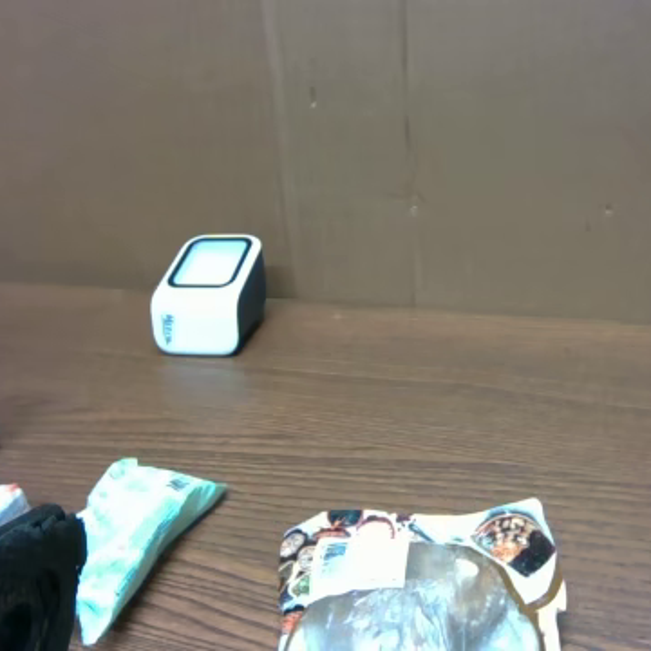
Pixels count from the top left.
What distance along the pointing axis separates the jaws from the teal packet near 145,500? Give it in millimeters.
approximately 200 mm

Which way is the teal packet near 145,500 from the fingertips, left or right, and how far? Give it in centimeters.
left 14.3 cm

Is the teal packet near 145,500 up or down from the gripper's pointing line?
down

